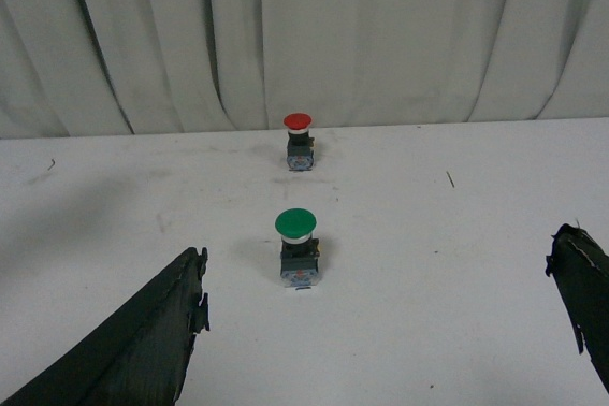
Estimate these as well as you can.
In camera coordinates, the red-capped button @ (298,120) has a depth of 0.58 m.
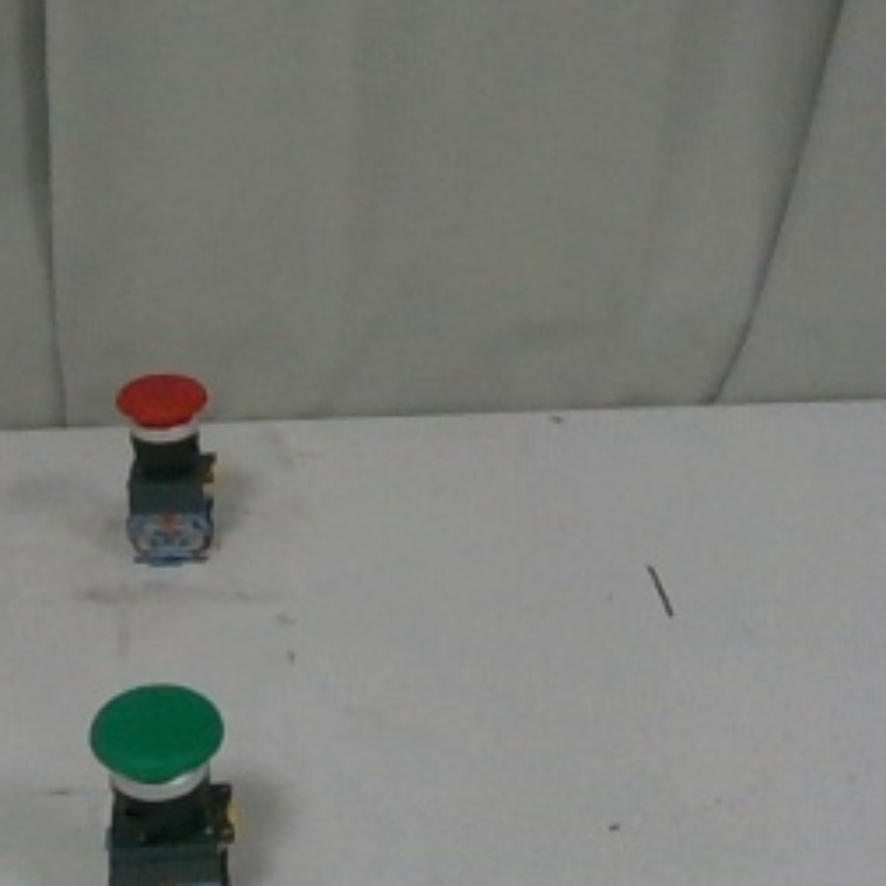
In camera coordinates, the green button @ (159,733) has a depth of 0.39 m.
